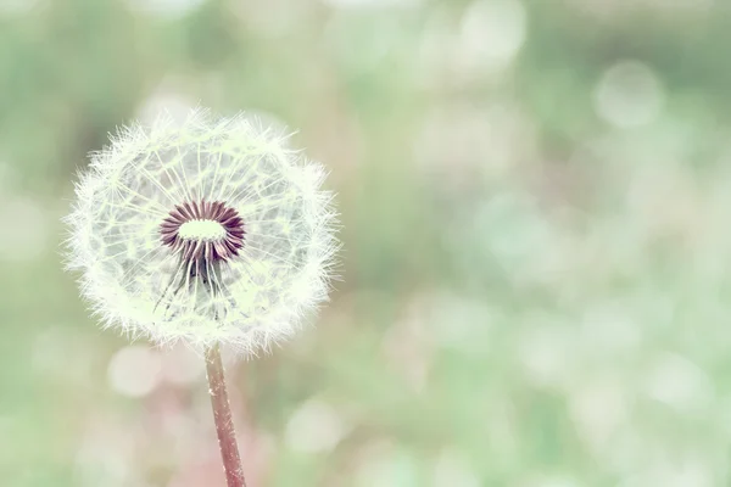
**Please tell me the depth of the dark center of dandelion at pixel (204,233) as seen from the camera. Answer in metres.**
0.204 metres

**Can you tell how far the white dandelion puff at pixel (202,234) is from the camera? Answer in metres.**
0.204 metres

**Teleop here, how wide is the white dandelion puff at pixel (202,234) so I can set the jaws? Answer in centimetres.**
4.7 centimetres

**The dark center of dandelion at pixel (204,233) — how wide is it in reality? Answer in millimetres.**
14 millimetres

